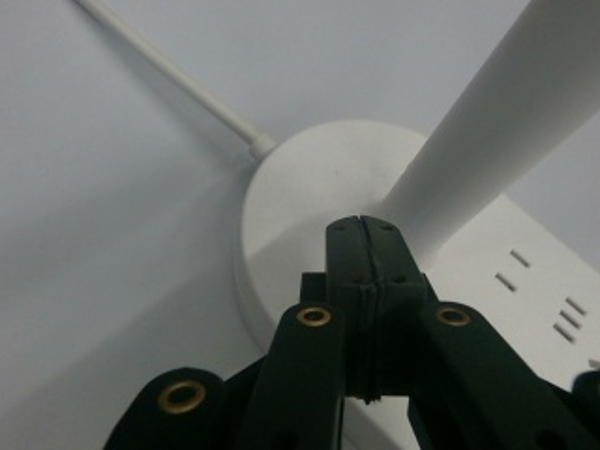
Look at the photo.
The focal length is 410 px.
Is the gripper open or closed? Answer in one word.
Closed

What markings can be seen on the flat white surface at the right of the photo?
There are several short, dark, parallel slots or lines in two groups.

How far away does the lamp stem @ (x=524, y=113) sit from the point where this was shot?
Approximately 7.2 cm.

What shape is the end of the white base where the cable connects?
It is rounded, like part of a circle.

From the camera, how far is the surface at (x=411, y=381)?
Approximately 7.6 cm.

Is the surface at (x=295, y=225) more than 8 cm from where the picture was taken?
Yes.

